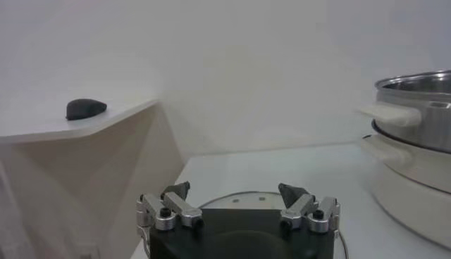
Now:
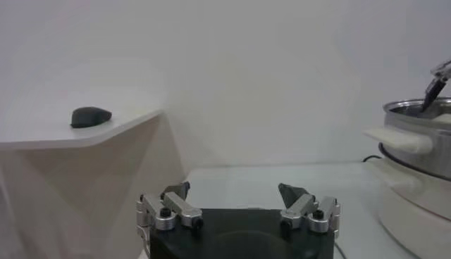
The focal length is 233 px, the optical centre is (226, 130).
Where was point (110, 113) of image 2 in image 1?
[105, 104]
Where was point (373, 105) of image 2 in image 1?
[368, 85]
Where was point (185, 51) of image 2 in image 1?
[177, 38]
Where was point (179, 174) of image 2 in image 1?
[178, 162]
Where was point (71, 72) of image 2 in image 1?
[63, 66]
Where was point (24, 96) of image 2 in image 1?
[18, 91]
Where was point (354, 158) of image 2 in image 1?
[348, 137]
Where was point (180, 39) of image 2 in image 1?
[171, 27]
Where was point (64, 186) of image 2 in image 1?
[65, 179]
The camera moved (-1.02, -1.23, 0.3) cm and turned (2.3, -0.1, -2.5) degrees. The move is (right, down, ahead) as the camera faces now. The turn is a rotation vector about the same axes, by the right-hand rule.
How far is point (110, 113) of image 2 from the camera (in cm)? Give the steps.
Match in image 1: (105, 104)
Lens distortion: small
With the camera's turn undone = (105, 104) rotated by (-2.3, 0.1, 2.5) degrees = (107, 108)
Parallax in y = 108 - 113 = -5 px, too small to triangulate
Estimated depth ≈ 56.6 cm
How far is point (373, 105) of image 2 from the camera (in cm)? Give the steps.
Match in image 1: (368, 85)
Lens distortion: small
With the camera's turn undone = (368, 85) rotated by (-2.3, 0.1, 2.5) degrees = (369, 101)
Parallax in x = 369 - 373 = -4 px, too small to triangulate
Estimated depth ≈ 68.0 cm
